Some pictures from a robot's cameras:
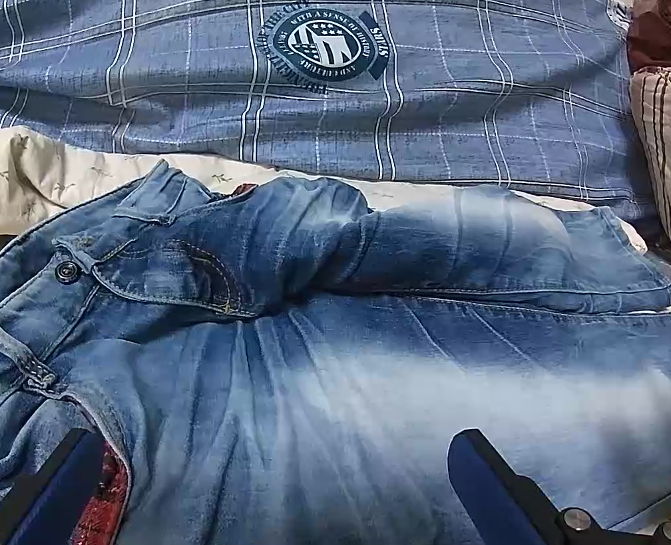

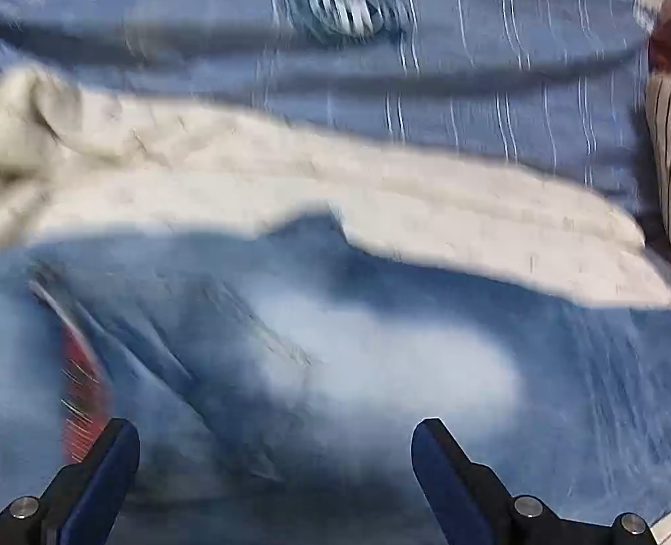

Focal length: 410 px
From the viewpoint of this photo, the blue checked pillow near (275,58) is 415 mm away.
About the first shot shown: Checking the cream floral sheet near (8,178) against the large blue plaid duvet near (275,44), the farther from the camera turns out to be the large blue plaid duvet.
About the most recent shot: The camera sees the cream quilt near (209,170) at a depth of 364 mm.
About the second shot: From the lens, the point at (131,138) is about 357 mm away.
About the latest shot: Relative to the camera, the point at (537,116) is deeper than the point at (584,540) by 446 mm.
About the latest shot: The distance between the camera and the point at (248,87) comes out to 422 mm.
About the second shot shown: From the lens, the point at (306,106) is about 445 mm away.
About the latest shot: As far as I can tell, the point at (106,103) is 363 mm from the camera.
